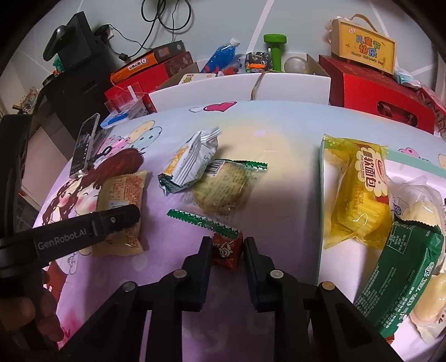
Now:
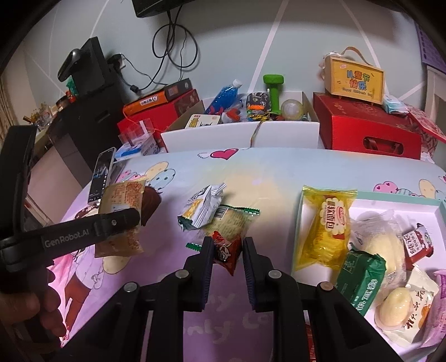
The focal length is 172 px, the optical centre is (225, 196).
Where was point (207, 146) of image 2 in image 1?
[200, 101]
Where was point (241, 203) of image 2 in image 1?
[242, 156]
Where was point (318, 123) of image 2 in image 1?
[329, 78]
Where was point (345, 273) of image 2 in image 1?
[392, 252]
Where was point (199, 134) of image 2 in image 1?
[191, 89]
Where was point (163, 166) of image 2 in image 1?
[148, 125]
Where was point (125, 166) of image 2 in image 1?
[110, 132]
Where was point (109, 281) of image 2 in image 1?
[83, 264]
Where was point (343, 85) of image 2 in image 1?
[352, 49]
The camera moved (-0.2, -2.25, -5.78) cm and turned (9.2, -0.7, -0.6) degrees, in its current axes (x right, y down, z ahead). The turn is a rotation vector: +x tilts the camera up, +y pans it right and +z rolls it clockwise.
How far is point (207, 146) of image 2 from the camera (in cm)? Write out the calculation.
Same point in image 1: (200, 101)
Lens distortion: too large to triangulate
Depth by eye ≈ 41.4 cm
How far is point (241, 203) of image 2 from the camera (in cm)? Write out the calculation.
Same point in image 1: (242, 156)
Lens distortion: small
Corrected for the turn = (242, 156) rotated by (-9.2, 0.7, 0.6) degrees = (244, 184)
Parallax in y = 184 − 203 = -19 px
Pixels from centre = 184 − 196 = -12 px
Depth = (focal length × move down − pixels from centre × move ahead) / parallax = (172 × (-2.25) − (-12) × (-5.78)) / (-19) = (-387 − 69.36) / (-19) = -456.36 / (-19) = 24.0 cm
